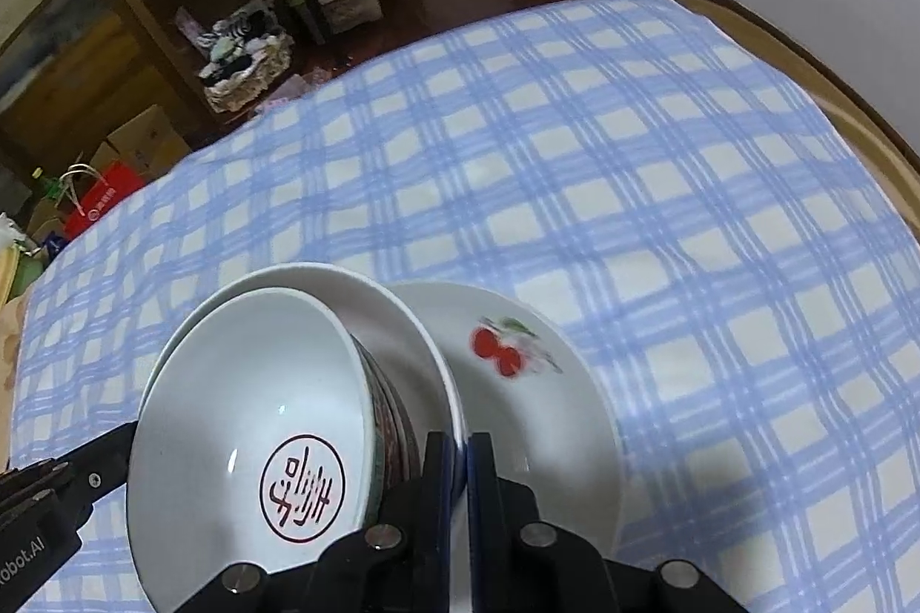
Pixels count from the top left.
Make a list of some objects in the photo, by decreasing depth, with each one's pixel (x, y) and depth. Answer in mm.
- wicker basket: [236, 93]; 1035 mm
- cardboard box: [148, 143]; 937 mm
- red paper bag: [118, 180]; 831 mm

